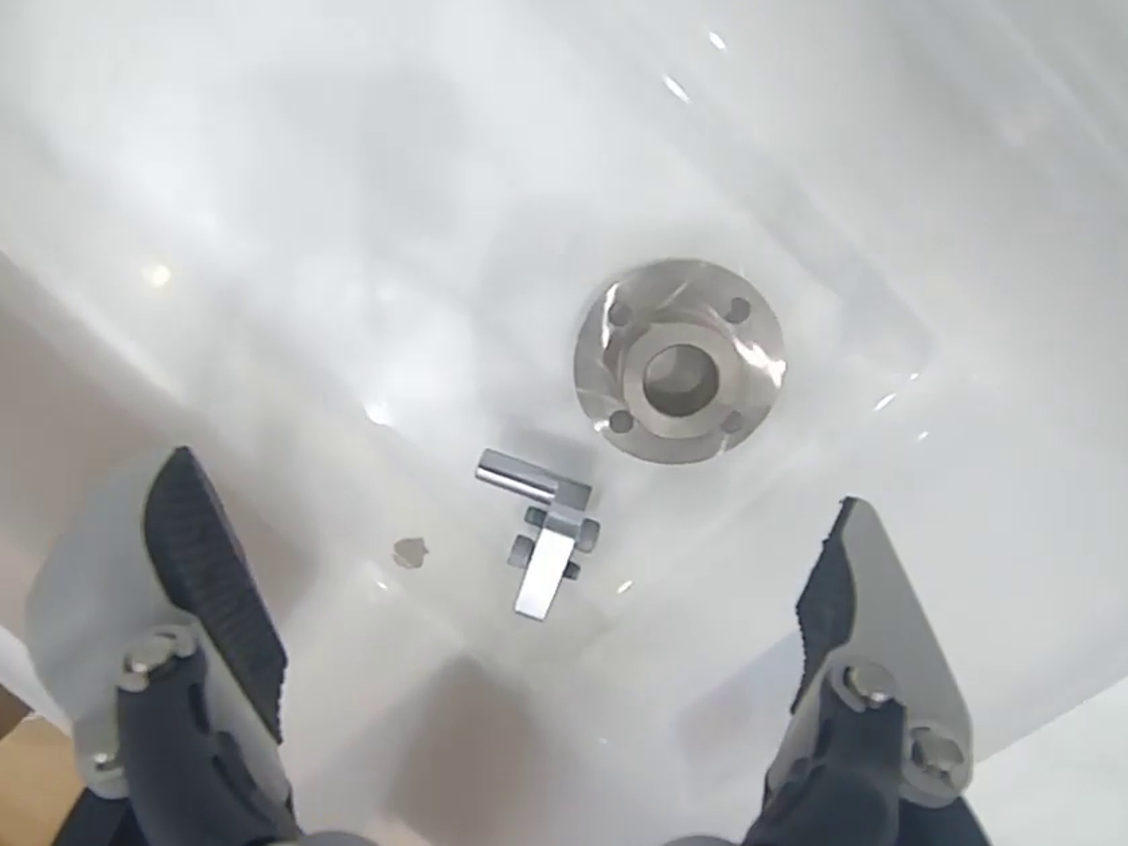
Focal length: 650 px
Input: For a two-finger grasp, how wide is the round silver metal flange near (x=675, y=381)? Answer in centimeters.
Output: 5.5 cm.
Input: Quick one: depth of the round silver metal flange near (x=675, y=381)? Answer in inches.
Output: 6.8 in.
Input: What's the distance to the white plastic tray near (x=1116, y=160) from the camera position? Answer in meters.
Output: 0.139 m.
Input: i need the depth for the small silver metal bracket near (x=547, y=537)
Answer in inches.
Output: 7.6 in.
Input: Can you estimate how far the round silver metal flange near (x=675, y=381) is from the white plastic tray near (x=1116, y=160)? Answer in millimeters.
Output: 114 mm.
